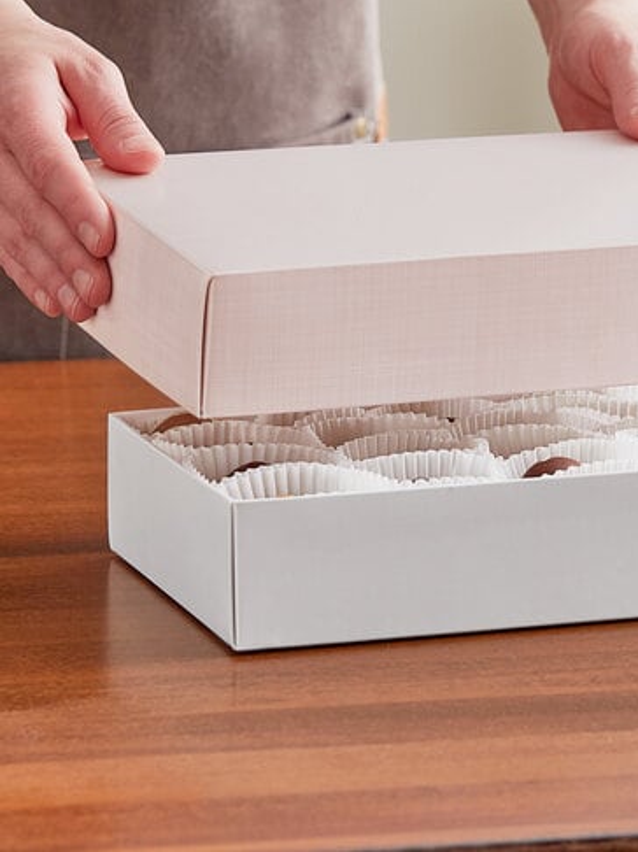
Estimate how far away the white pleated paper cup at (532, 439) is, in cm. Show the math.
Edge pixels: (487, 444), (575, 432)
Actual size ≈ 3.1 cm
Size in the image = √((575 - 487)² + (444 - 432)²) = 89 px
Focal length ≈ 4760 px
Depth = focal length × actual size / size in the image = 4760 × 3.1 / 89 = 165.8 cm
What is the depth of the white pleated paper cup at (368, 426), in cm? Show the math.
Edge pixels: (311, 431), (448, 420)
Actual size ≈ 4.9 cm
Size in the image = √((448 - 311)² + (431 - 420)²) = 137 px
Depth = focal length × actual size / size in the image = 4760 × 4.9 / 137 = 170.2 cm
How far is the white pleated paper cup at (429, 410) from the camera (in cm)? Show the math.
Edge pixels: (363, 414), (493, 403)
Actual size ≈ 4.8 cm
Size in the image = √((493 - 363)² + (414 - 403)²) = 130 px
Depth = focal length × actual size / size in the image = 4760 × 4.8 / 130 = 175.8 cm
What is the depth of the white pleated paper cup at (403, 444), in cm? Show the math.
Edge pixels: (338, 450), (462, 437)
Actual size ≈ 4.4 cm
Size in the image = √((462 - 338)² + (450 - 437)²) = 125 px
Depth = focal length × actual size / size in the image = 4760 × 4.4 / 125 = 167.6 cm
